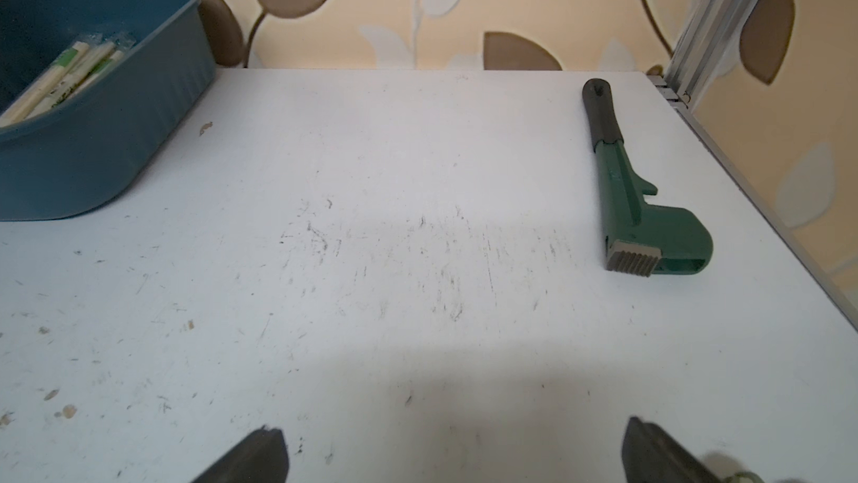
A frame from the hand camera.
Question: The dark teal storage box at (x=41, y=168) — how far ahead of the fingertips along the approach axis? (Unit: metres) A rough figure will do. Tell me briefly.
Answer: Looks like 0.14 m.

Question: The dark teal storage box - right of the hand or not? Yes or no?
Answer: no

